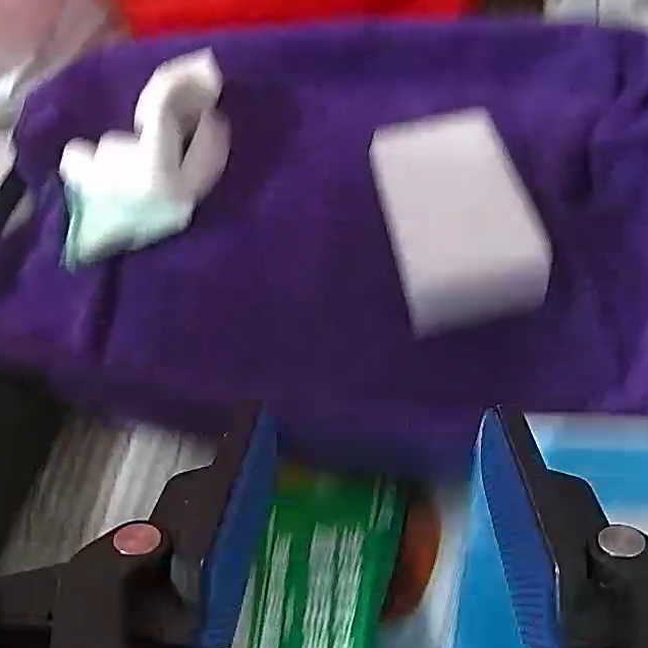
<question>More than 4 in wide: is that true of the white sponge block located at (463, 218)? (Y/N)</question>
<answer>N</answer>
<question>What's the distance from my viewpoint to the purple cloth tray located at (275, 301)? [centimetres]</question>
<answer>The depth is 25.0 cm.</answer>
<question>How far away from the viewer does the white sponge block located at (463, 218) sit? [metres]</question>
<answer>That's 0.223 m.</answer>
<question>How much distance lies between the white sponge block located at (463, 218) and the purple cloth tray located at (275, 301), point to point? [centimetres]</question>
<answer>~8.3 cm</answer>
